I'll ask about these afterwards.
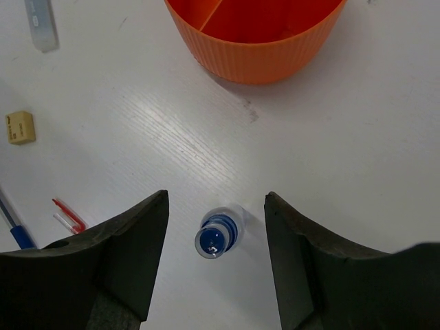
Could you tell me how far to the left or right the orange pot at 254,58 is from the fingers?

2.7cm to the right

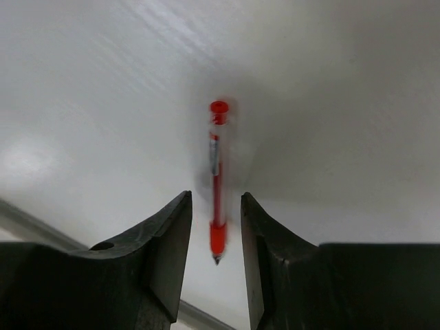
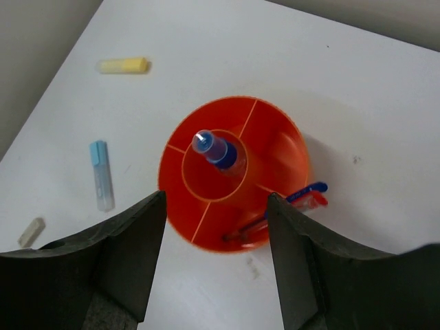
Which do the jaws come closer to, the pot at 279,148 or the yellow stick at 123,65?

the pot

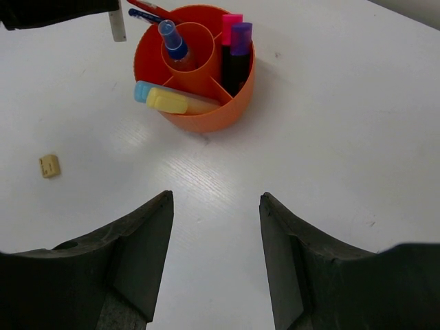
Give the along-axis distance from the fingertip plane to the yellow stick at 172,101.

approx. 16.1cm

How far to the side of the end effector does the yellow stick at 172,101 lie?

5.5cm to the left

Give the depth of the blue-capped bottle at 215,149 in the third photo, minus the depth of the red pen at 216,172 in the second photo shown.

4.7cm

